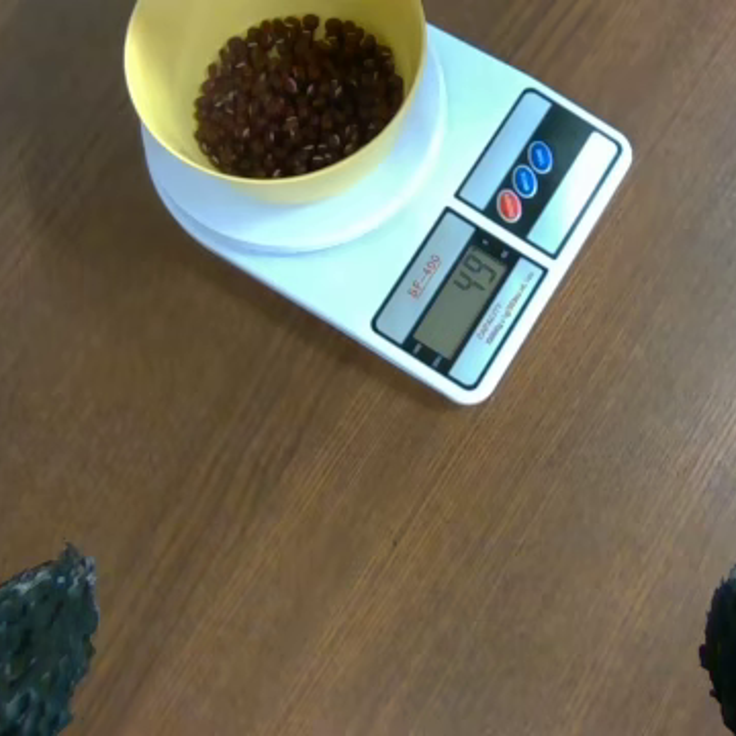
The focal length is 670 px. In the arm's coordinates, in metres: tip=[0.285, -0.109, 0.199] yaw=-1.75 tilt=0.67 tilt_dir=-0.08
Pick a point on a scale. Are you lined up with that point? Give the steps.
Scale: at (426, 258)
Spot straight below the gripper: (445, 544)
Gap right in the picture ≈ -0.008 m
Gap up in the picture ≈ 0.127 m
Picture right, in the arm's axes = (cos(yaw), sin(yaw)) = (cos(-1.75), sin(-1.75)) = (-0.178, -0.984)
Picture up, in the arm's axes = (-sin(yaw), cos(yaw)) = (0.984, -0.178)
Move = gap right · picture right + gap up · picture up = -0.008 · (-0.178, -0.984) + 0.127 · (0.984, -0.178) = (0.126, -0.015) m
Target = tip + move = (0.285, -0.109) + (0.126, -0.015) = (0.411, -0.124) m
Distance to move = √(0.126² + (-0.015)²) = 0.127 m
Lined up (within 0.02 m)? 0.127 ≥ 0.02, so no
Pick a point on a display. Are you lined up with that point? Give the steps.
Display: at (477, 279)
Spot straight below the gripper: (445, 544)
Gap right in the picture ≈ 0.015 m
Gap up in the picture ≈ 0.119 m
Picture right, in the arm's axes = (cos(yaw), sin(yaw)) = (cos(-1.75), sin(-1.75)) = (-0.178, -0.984)
Picture up, in the arm's axes = (-sin(yaw), cos(yaw)) = (0.984, -0.178)
Move = gap right · picture right + gap up · picture up = 0.015 · (-0.178, -0.984) + 0.119 · (0.984, -0.178) = (0.114, -0.036) m
Target = tip + move = (0.285, -0.109) + (0.114, -0.036) = (0.399, -0.145) m
Distance to move = √(0.114² + (-0.036)²) = 0.120 m
Lined up (within 0.02 m)? 0.120 ≥ 0.02, so no
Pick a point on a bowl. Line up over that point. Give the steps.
Bowl: at (180, 29)
Spot straight below the gripper: (445, 544)
Gap right in the picture ≈ -0.111 m
Gap up in the picture ≈ 0.214 m
Picture right, in the arm's axes = (cos(yaw), sin(yaw)) = (cos(-1.75), sin(-1.75)) = (-0.178, -0.984)
Picture up, in the arm's axes = (-sin(yaw), cos(yaw)) = (0.984, -0.178)
Move = gap right · picture right + gap up · picture up = -0.111 · (-0.178, -0.984) + 0.214 · (0.984, -0.178) = (0.230, 0.071) m
Target = tip + move = (0.285, -0.109) + (0.230, 0.071) = (0.515, -0.038) m
Distance to move = √(0.230² + 0.071²) = 0.241 m
Lined up to begin with (within 0.02 m)? 0.241 ≥ 0.02, so no
